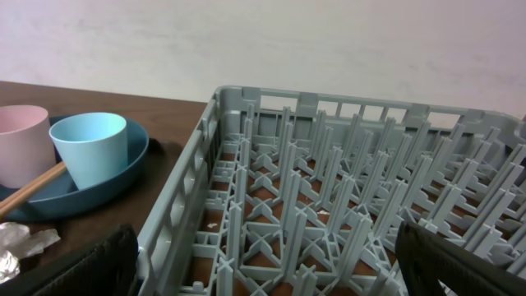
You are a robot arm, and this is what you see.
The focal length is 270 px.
Operator: Is the blue plate at (59, 201) positioned to the left or right of the gripper in this frame?
a. left b. right
Robot: a
Operator: Distance from the jaw tips to the blue plate at (59, 201) along the approach axis?
a. 6.5cm b. 9.6cm c. 4.3cm d. 14.2cm
Robot: d
